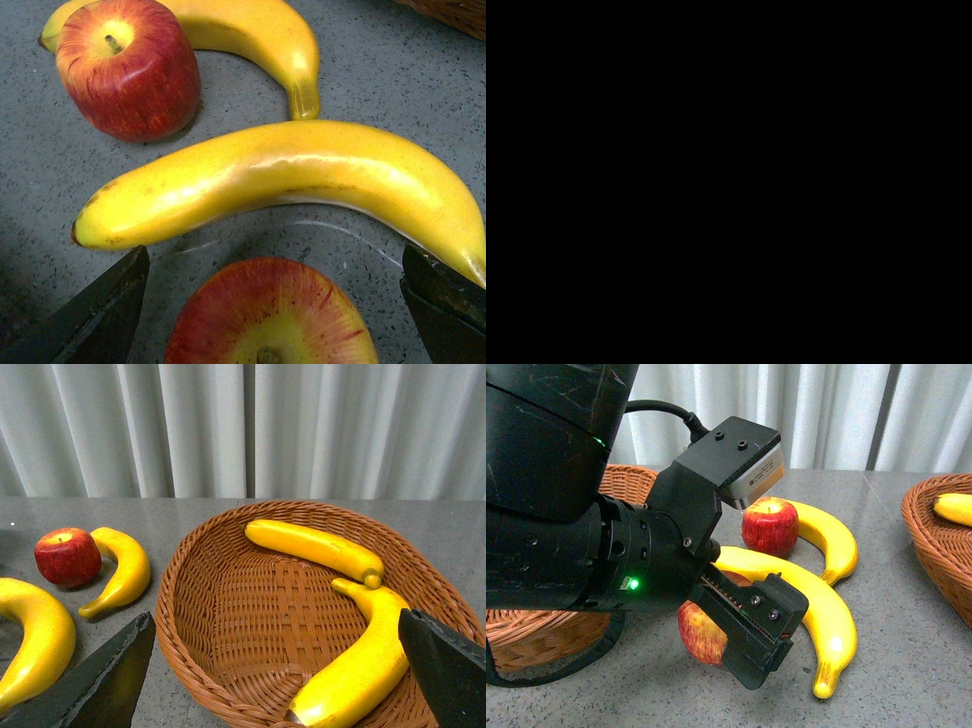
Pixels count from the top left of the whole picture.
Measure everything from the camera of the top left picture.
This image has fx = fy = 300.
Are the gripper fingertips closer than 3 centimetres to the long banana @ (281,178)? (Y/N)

N

